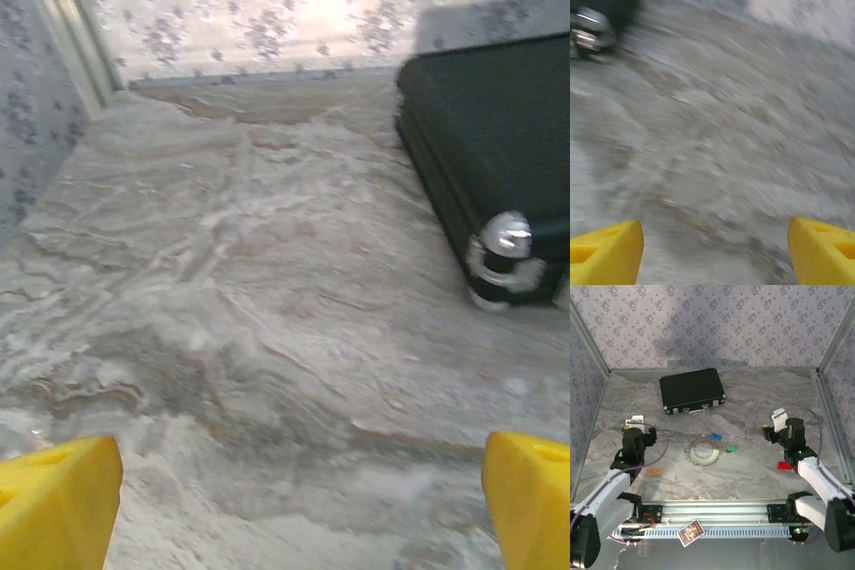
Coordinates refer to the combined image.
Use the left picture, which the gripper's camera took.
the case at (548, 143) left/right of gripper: right
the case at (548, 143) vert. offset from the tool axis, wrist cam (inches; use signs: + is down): -1.3
